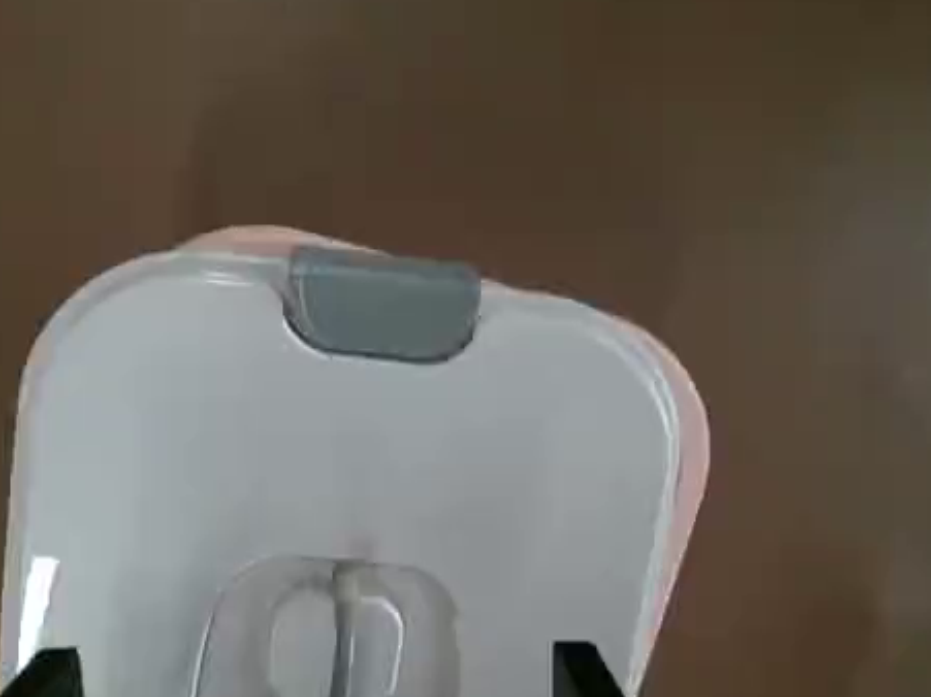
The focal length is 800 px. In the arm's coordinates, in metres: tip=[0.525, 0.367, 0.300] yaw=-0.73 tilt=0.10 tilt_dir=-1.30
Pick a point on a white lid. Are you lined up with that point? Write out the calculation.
White lid: at (257, 518)
Where the gripper would land: (314, 460)
Offset right in the picture: about -0.021 m
Offset up in the picture: about -0.020 m
Picture right, in the arm's axes = (cos(yaw), sin(yaw)) = (cos(-0.73), sin(-0.73)) = (0.745, -0.667)
Picture up, in the arm's axes = (-sin(yaw), cos(yaw)) = (0.667, 0.745)
Move = offset right * picture right + offset up * picture up = -0.021 * (0.745, -0.667) + (-0.020) * (0.667, 0.745) = (-0.029, -0.001) m
Goal = tip + move = (0.525, 0.367) + (-0.029, -0.001) = (0.496, 0.366) m
Distance to move = sqrt((-0.029)^2 + (-0.001)^2) = 0.029 m
Lined up (within 0.02 m)? 0.029 >= 0.02, so no
